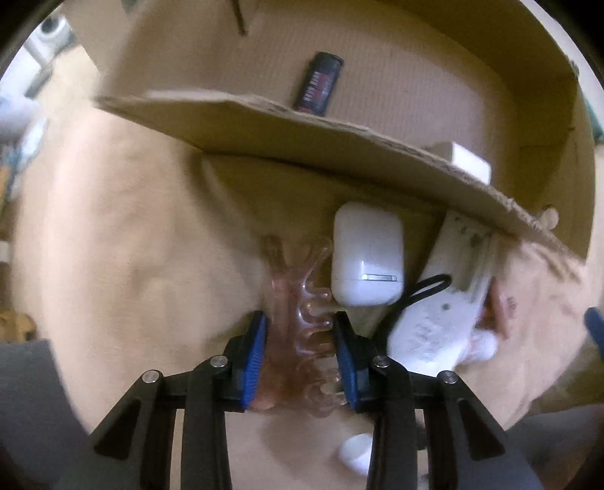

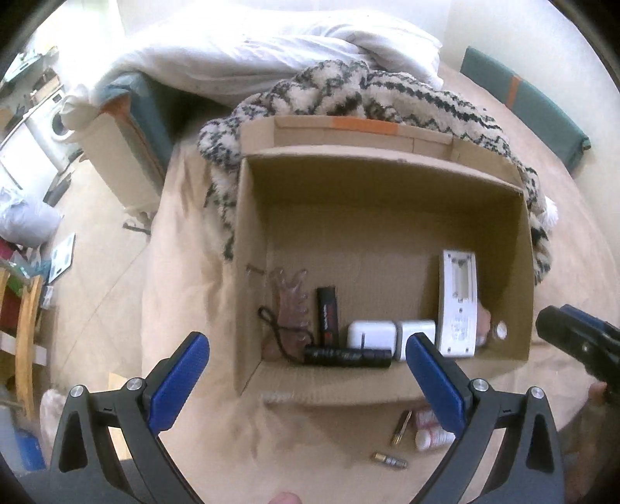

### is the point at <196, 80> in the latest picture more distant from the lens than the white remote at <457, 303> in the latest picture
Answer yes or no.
Yes

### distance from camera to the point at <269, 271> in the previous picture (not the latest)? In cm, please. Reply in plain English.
11.8 centimeters, roughly.

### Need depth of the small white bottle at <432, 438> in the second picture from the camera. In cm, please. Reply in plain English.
Approximately 17.7 centimeters.

